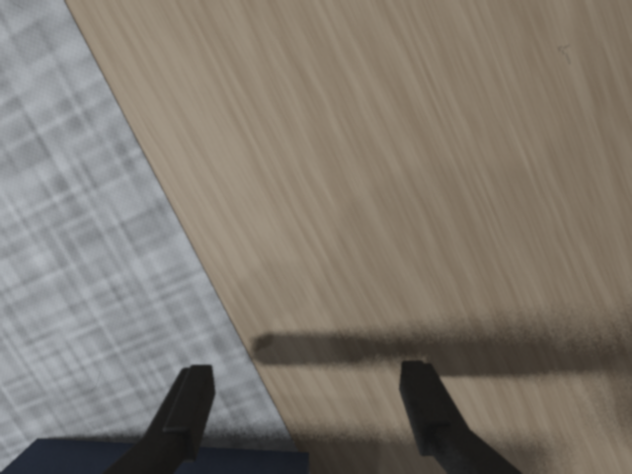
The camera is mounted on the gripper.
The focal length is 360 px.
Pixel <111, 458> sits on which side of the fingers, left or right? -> Going by the photo, left.
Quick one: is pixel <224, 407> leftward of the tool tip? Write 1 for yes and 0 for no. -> 1
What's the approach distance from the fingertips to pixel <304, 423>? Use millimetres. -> Close to 7 mm.
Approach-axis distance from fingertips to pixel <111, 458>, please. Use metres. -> Close to 0.005 m.
